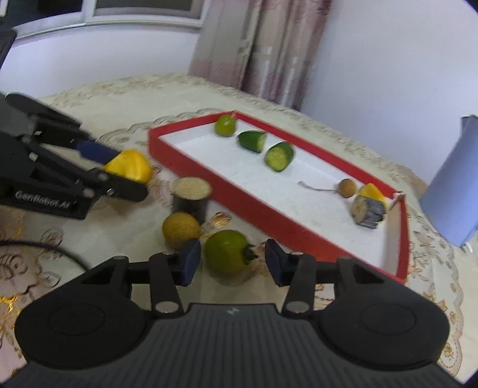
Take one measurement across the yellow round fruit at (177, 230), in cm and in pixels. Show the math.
Physical span ≈ 2.9 cm
Edges: (163, 237), (197, 221)
Span in pixels = √((197 - 163)² + (237 - 221)²) = 38 px
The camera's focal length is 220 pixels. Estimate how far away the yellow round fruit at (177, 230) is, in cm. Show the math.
Depth = focal length × physical span / span in pixels = 220 × 2.9 / 38 = 16.8 cm
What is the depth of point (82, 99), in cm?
41.3
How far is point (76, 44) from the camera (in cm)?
64.5
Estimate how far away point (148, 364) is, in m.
0.034
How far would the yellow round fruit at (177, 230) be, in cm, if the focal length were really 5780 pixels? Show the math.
Depth = focal length × physical span / span in pixels = 5780 × 2.9 / 38 = 441.1 cm
